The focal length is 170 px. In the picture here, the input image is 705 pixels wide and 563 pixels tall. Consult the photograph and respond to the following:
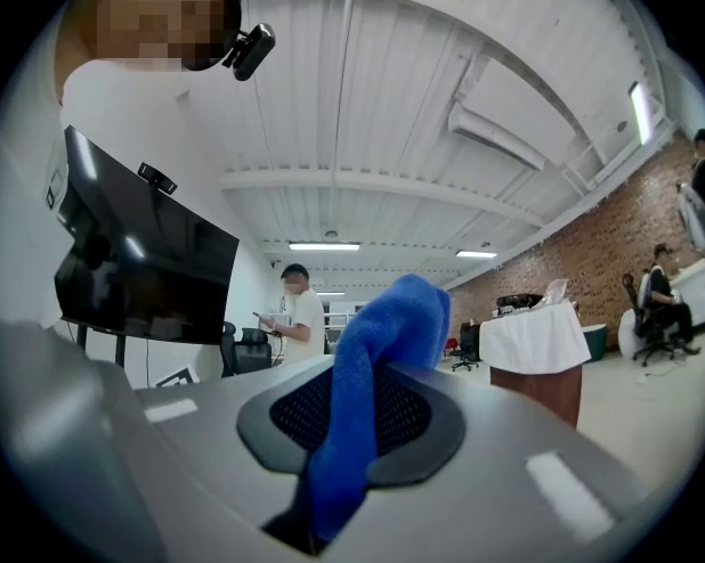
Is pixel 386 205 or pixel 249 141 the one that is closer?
pixel 249 141

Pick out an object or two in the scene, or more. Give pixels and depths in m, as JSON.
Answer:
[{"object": "cloth", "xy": [354, 397], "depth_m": 0.079}]

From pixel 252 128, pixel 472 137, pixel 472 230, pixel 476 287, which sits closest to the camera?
pixel 472 137

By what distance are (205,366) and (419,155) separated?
3482 millimetres

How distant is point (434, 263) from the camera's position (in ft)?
15.027

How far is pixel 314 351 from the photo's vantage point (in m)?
1.200

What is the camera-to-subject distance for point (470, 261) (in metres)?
4.385

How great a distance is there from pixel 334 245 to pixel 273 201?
117.6cm

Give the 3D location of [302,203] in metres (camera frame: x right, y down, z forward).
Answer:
(-0.753, -1.172, 2.395)

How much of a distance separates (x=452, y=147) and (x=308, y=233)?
2649 mm

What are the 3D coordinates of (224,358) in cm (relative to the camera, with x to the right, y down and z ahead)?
(-141.5, 86.4, 157.7)

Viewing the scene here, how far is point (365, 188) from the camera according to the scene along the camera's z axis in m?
1.945

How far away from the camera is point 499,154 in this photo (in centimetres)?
143.0

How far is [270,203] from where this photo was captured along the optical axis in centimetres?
232.6

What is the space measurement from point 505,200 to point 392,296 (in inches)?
141.74

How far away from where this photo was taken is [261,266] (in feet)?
11.209

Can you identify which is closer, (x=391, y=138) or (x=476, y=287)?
(x=391, y=138)

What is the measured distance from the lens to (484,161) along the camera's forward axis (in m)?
1.573
